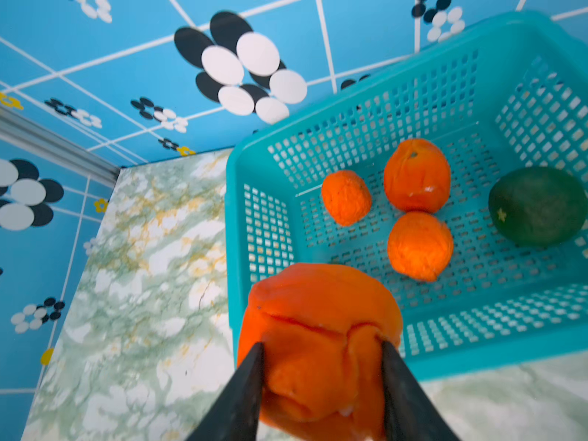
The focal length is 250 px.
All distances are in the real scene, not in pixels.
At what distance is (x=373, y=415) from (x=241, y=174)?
0.265m

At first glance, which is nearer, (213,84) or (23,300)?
(213,84)

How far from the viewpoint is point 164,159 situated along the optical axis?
57.0 centimetres

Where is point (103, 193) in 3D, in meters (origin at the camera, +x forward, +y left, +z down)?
(0.624, 0.450, -0.060)

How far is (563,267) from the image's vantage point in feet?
0.718

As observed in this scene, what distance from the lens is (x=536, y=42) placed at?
205 mm

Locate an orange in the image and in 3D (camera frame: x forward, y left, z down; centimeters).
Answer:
[318, 343], at (8.5, -0.9, 3.9)

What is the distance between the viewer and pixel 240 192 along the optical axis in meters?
0.292

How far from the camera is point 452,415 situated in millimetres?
226

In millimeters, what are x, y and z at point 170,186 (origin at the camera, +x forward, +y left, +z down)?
(501, 238, -63)

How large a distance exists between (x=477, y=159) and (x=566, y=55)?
116mm

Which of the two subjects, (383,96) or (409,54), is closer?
(383,96)

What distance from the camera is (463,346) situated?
0.532 ft

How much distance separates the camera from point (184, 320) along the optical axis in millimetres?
383

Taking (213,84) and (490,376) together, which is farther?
(213,84)

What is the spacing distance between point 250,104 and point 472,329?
0.402 meters

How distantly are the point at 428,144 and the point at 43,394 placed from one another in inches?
26.92

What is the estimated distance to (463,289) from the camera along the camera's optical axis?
24.9cm
